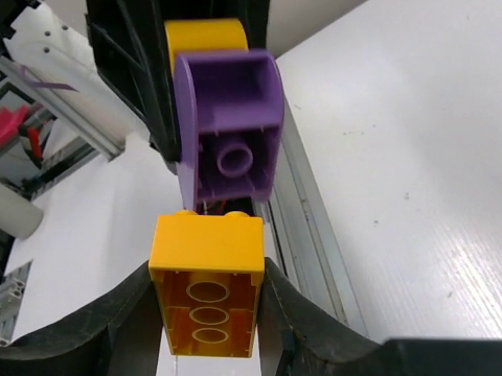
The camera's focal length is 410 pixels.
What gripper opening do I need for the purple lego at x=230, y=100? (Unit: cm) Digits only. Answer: 3.6
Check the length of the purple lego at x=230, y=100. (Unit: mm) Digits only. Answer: 52
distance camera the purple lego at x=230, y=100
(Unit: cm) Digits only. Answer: 13.8
